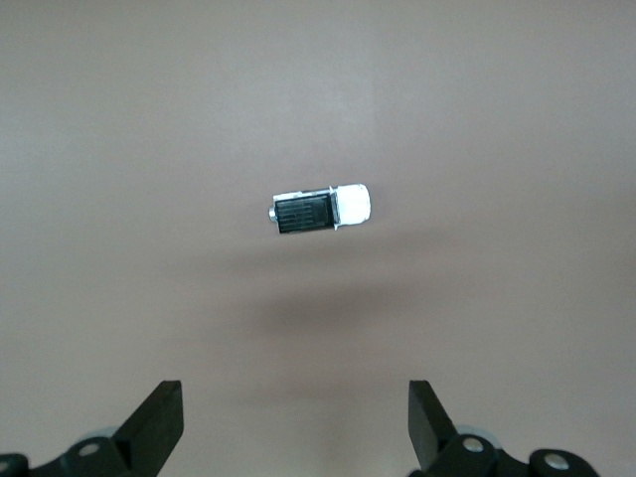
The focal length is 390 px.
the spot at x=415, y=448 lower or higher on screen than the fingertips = lower
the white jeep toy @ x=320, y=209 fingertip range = 35 centimetres
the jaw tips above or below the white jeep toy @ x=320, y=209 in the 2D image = below
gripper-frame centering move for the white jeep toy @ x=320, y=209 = 1 centimetre to the right, 8 centimetres up
